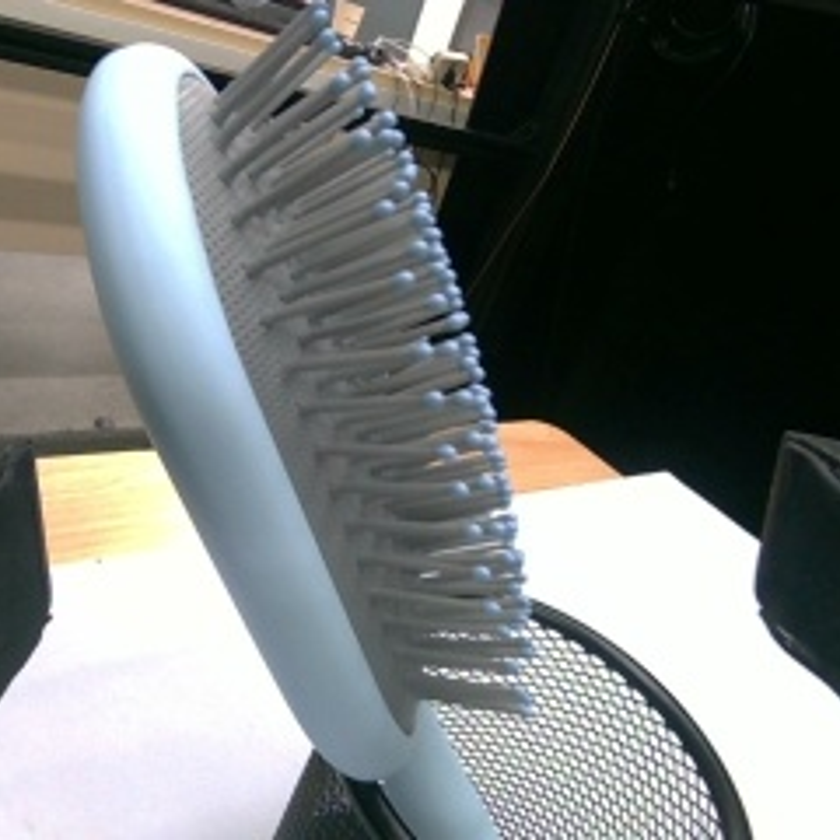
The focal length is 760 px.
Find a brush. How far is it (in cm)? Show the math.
Location: (278, 288)
Opposite edges: (177, 484), (480, 385)
Size in the image = √((480 − 177)² + (484 − 385)²) = 319 px
Actual size ≈ 4.0 cm
Depth = focal length × actual size / size in the image = 760 × 4.0 / 319 = 9.5 cm
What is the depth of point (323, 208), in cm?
8.9
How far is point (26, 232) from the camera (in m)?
1.269
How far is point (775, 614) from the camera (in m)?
0.091
